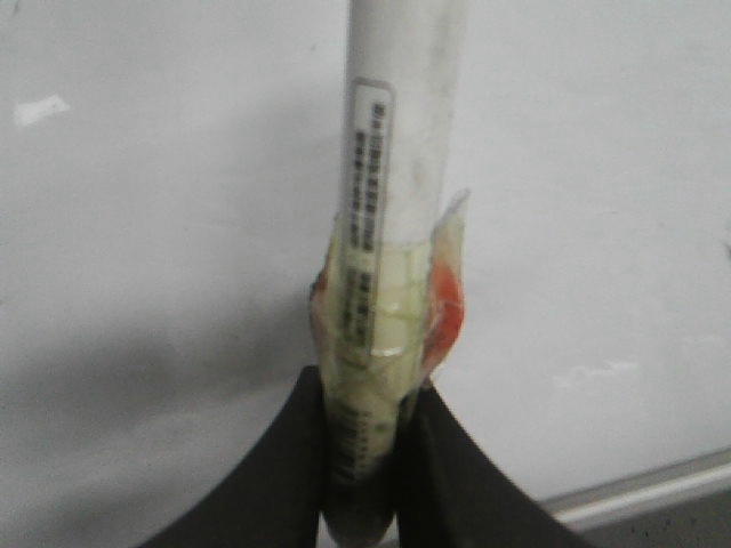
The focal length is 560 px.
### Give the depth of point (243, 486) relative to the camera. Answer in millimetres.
~73 millimetres.

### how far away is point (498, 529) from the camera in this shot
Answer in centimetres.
~6.5 centimetres.

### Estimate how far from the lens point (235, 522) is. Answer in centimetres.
~6.5 centimetres.

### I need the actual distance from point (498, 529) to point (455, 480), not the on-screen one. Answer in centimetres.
~1.1 centimetres.

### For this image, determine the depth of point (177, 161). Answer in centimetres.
~13.0 centimetres.

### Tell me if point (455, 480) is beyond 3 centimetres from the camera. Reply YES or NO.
YES.

